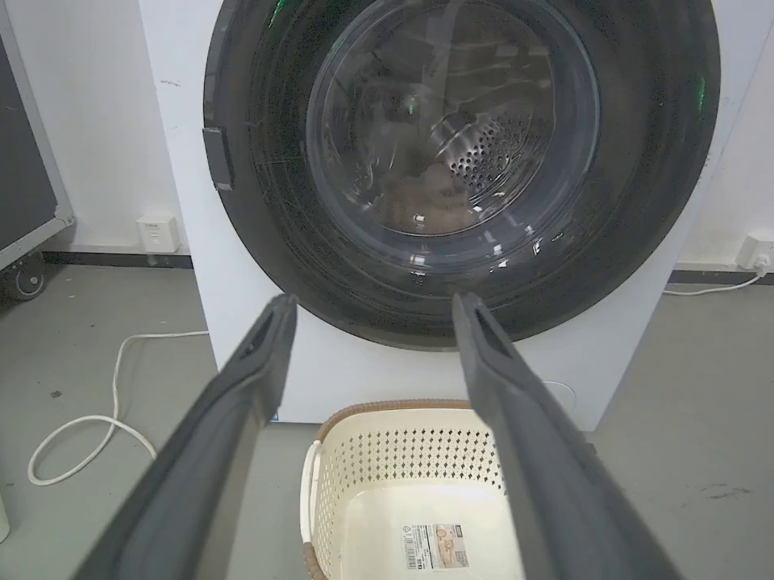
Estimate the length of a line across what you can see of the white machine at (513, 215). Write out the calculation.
Physical size ≈ 60.0 cm
Endpoints: (183, 215), (695, 215)
Size in the image = 695 - 183 = 512 px
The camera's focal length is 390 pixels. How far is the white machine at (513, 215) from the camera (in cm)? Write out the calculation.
Depth = focal length * physical size / size in the image = 390 * 60.0 / 512 = 45.7 cm
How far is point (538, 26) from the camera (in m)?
0.371
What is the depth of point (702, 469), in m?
0.627
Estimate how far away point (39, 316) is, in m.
0.955
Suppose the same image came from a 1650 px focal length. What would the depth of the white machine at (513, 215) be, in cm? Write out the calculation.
Depth = focal length * physical size / size in the image = 1650 * 60.0 / 512 = 193.4 cm
